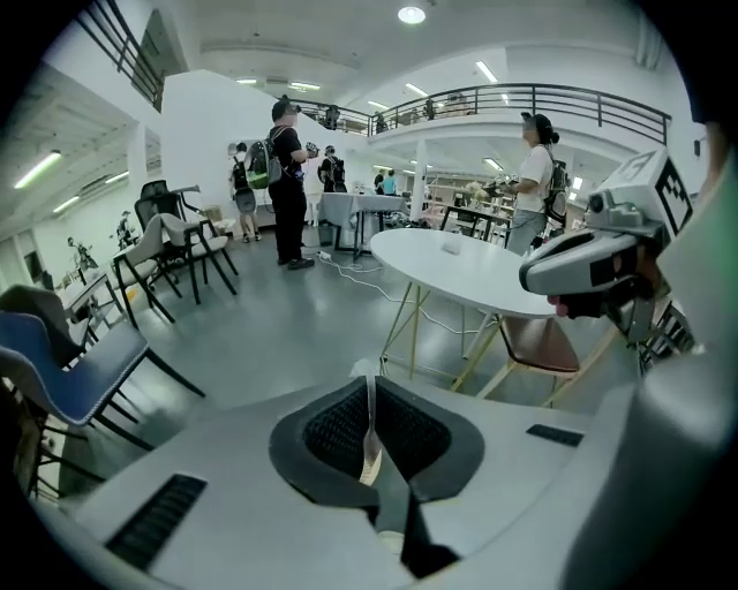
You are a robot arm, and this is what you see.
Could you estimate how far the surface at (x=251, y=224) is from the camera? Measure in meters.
2.681
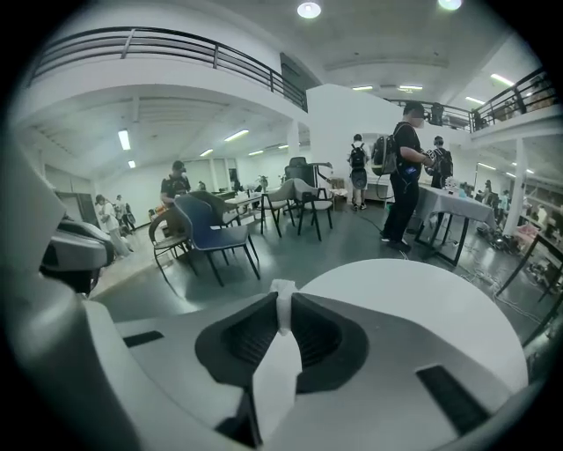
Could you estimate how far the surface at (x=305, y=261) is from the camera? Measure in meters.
1.416
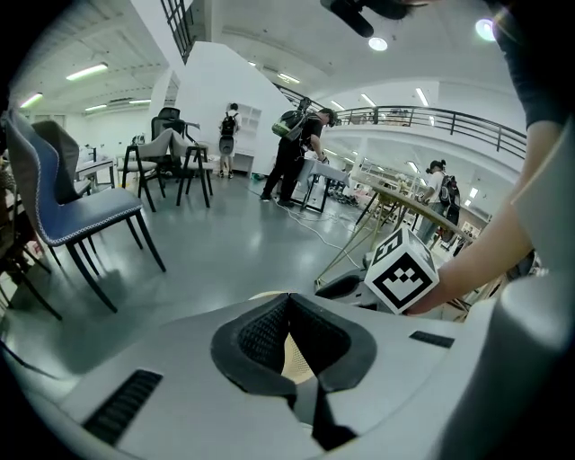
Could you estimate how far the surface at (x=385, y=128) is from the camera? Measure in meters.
3.295
